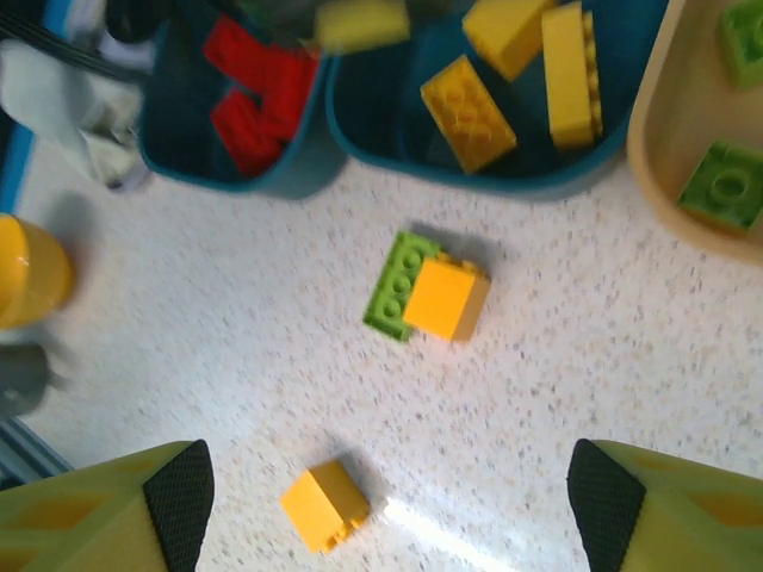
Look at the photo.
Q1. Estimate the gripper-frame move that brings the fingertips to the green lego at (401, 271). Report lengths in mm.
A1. right by 9 millimeters / down by 46 millimeters / forward by 199 millimeters

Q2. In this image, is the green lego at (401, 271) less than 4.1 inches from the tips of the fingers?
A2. no

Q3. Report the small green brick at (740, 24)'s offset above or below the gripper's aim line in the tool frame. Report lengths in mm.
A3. up by 87 millimeters

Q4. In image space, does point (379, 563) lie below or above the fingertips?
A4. below

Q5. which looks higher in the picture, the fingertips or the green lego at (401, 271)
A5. the green lego at (401, 271)

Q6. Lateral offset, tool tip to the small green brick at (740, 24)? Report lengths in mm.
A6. right by 158 millimeters

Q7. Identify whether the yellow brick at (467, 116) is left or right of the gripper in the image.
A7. right

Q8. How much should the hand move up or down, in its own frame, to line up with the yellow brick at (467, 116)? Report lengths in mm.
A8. up by 44 millimeters

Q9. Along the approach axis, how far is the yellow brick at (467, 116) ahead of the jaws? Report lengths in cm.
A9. roughly 21.5 centimeters

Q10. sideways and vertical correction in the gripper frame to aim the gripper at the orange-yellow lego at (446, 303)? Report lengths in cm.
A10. right by 3.2 centimeters / down by 4.5 centimeters

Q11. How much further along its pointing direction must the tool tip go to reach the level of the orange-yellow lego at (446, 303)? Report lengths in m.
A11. roughly 0.155 meters

